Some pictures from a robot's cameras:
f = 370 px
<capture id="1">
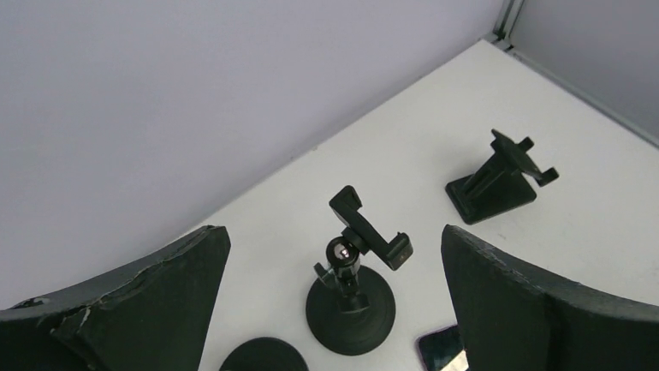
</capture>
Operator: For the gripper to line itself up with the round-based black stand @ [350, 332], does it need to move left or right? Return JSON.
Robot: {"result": "right"}
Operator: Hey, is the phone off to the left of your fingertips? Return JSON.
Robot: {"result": false}
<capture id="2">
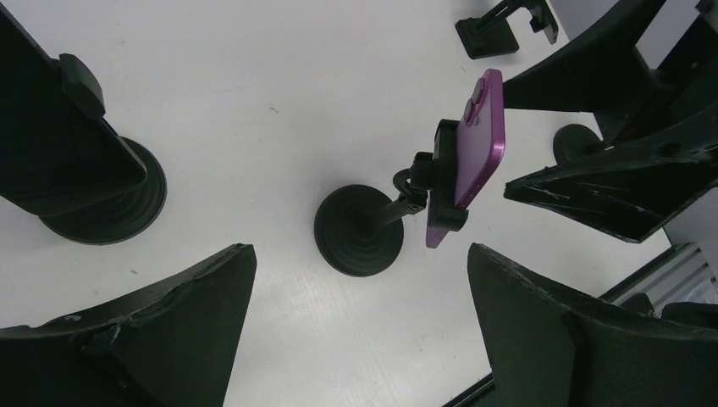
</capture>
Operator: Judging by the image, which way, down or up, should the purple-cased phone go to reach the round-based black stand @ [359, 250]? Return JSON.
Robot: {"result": "down"}
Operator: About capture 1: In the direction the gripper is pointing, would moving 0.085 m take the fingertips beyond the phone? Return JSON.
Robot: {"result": true}
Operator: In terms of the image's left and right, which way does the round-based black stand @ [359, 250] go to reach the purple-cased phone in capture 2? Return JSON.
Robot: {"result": "right"}
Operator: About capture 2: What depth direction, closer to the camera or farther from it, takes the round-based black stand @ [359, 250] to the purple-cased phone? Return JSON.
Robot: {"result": "closer"}
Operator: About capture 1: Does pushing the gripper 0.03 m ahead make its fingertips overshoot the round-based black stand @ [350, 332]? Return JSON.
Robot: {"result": false}
